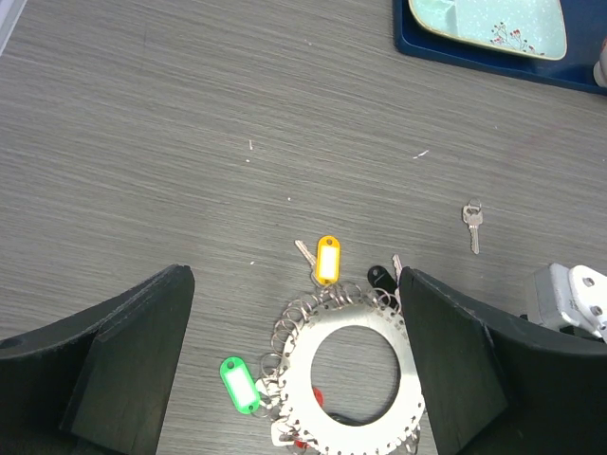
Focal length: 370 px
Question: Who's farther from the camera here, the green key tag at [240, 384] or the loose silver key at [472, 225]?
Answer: loose silver key

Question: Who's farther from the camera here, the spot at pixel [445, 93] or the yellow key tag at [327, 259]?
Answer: spot at pixel [445, 93]

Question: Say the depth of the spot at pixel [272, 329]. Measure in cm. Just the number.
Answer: 33.2

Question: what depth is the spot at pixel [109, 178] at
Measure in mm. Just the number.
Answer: 334

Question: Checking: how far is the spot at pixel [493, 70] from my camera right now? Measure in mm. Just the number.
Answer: 450

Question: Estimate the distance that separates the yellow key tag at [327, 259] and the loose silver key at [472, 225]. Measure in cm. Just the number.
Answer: 16.9

